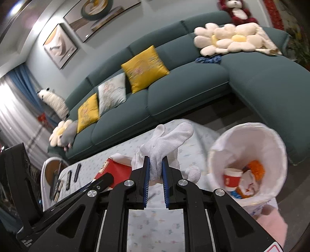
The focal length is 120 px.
Is the distance from the camera to the cloth near (161, 147) greater than the distance to the bin liner near (250, 139)? -> Nope
Is the distance from the camera to the point at (170, 192) smaller than the distance from the camera to the point at (127, 175)? -> Yep
I'd like the distance from the camera to the point at (164, 48). Roughly is fine. -> 113cm
depth check: the point at (104, 156) vs the point at (93, 192), which is farther -> The point at (104, 156)
distance from the bin liner near (250, 139) to the cloth near (161, 147)? Roughly is fine. -> 39cm
Along the viewing direction, how far away is the point at (170, 176)? Roughly is fine. -> 9cm
